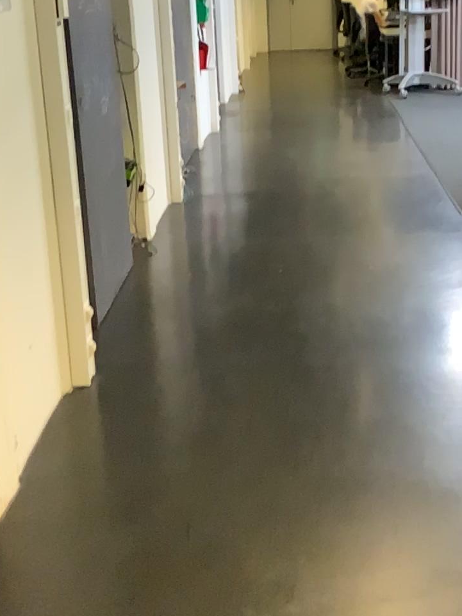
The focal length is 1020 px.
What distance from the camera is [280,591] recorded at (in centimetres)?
277

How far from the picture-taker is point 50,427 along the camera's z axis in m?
3.87

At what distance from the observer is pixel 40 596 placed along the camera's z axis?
2828 millimetres

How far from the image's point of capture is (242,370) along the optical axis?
4.28 m

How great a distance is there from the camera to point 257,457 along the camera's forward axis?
3523 mm

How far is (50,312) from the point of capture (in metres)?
4.01

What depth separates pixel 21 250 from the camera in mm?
3601

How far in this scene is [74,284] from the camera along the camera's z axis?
4.34 m

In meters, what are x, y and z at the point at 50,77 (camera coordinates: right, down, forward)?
(-0.68, -0.87, 3.86)

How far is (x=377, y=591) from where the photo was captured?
2735 millimetres

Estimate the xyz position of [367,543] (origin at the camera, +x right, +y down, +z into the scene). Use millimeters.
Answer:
(392, 671, 2957)
